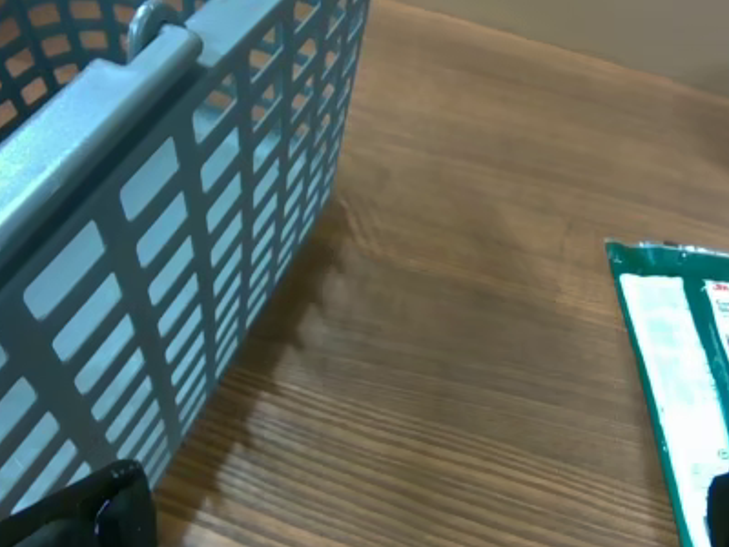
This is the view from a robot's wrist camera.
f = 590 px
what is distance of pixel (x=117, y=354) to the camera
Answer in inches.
8.8 inches
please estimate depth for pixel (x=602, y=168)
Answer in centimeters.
55.3 centimeters
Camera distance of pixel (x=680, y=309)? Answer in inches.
17.7 inches
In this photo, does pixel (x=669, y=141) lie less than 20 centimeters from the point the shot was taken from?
no
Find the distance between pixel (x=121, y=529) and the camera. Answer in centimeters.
9.2 centimeters
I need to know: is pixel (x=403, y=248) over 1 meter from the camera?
no
